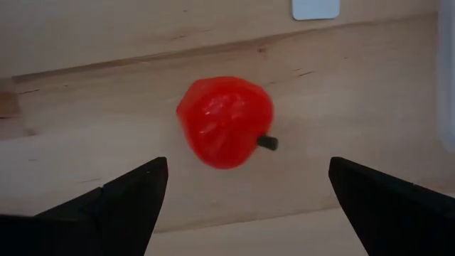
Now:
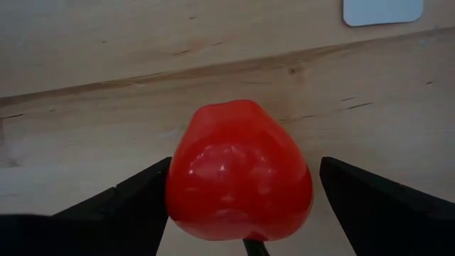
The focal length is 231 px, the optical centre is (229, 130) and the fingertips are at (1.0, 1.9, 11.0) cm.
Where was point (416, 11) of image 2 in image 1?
[335, 11]
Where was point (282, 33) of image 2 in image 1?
[252, 23]
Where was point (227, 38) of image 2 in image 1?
[213, 27]
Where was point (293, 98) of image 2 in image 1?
[262, 69]
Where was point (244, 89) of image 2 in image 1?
[226, 64]
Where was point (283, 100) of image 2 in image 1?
[254, 71]
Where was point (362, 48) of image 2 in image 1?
[305, 35]
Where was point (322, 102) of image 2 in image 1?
[281, 72]
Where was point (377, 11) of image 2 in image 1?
[313, 10]
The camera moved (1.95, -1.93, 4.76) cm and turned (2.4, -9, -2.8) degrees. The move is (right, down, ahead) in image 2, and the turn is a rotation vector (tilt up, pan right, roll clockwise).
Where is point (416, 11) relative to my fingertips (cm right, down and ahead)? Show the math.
In image 1: (335, 11)
Lens distortion: small
With the camera's turn undone = (335, 11) rotated by (-2.4, 9, 2.8) degrees = (386, 19)
Parallax in x = 386 - 416 = -30 px
Pixels from centre = 386 - 229 = 157 px
Depth = (focal length * move right - pixels from centre * move ahead) / parallax = (231 * 1.95 - 157 * 4.76) / (-30) = (450.45 - 747.32) / (-30) = -296.87 / (-30) = 9.9 cm
Right of the camera ~ 8.2 cm
Down from the camera ~ -5.2 cm
From the fingertips = (right, down, depth) - fingertips = (8.2, -5.2, 9.9) - (1.0, 1.9, 11.0) = (7.2, -7.1, -1.1) cm
Between the fingers? no
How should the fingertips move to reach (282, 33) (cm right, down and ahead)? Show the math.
In image 1: (252, 23)
Lens distortion: small
With the camera's turn undone = (252, 23) rotated by (-2.4, 9, 2.8) degrees = (294, 34)
Parallax in x = 294 - 282 = 12 px
Pixels from centre = 294 - 229 = 65 px
Depth = (focal length * move right - pixels from centre * move ahead) / parallax = (231 * 1.95 - 65 * 4.76) / 12 = (450.45 - 309.4) / 12 = 141.05 / 12 = 11.8 cm
Right of the camera = (x - centre x) * depth / focal length = (282 - 229) * 11.8 / 231 = 2.7 cm
Down from the camera = (y - centre y) * depth / focal length = (33 - 130) * 11.8 / 231 = -5.0 cm
From the fingertips = (right, down, depth) - fingertips = (2.7, -5.0, 11.8) - (1.0, 1.9, 11.0) = (1.7, -6.9, 0.8) cm
Between the fingers? no
